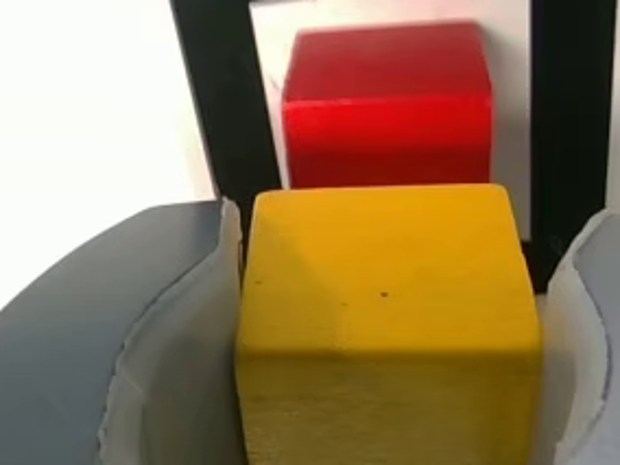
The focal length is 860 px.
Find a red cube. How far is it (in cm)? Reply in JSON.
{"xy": [385, 103], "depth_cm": 16.3}
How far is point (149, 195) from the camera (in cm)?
22.8
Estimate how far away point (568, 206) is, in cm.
21.4
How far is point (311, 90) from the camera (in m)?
0.17
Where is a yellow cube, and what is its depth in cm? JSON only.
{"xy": [389, 343], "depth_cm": 11.0}
